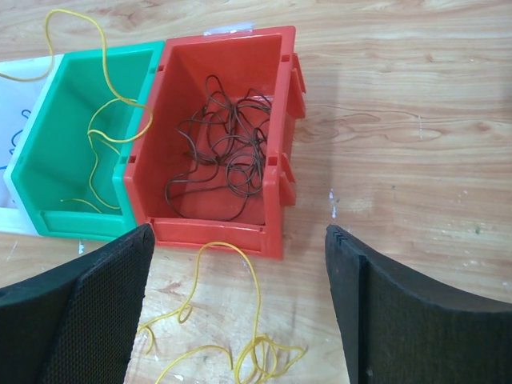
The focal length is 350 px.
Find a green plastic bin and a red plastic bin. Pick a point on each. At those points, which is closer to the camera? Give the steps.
Green plastic bin: at (55, 163), depth: about 33.3 cm
Red plastic bin: at (250, 58), depth: about 30.1 cm
Comparison: 30.1 < 33.3
Closer: red plastic bin
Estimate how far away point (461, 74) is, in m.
0.301
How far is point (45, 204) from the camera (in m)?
0.323
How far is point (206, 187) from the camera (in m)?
0.326
